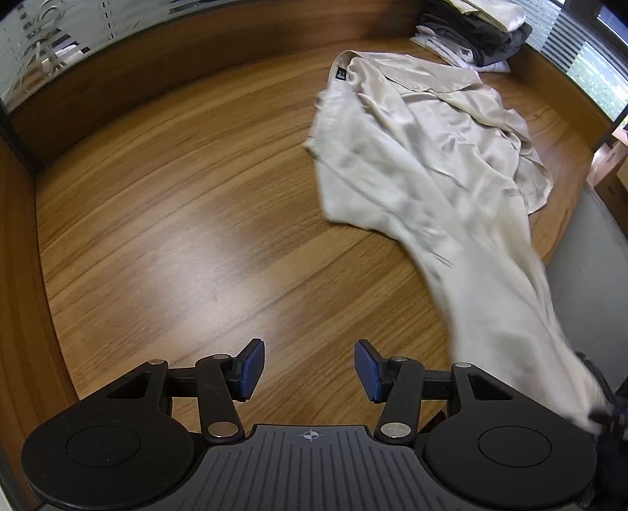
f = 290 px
(1) For this photo, is the spot at pixel column 462, row 91 or the spot at pixel column 459, row 265 closer to the camera?
Solution: spot at pixel column 459, row 265
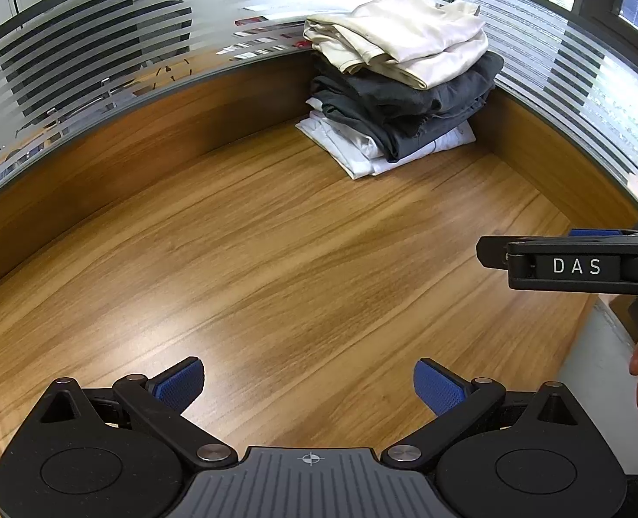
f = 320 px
(2) For this photo, is the spot at pixel column 236, row 405 or the spot at pixel column 567, row 314 closer to the camera?
Solution: spot at pixel column 236, row 405
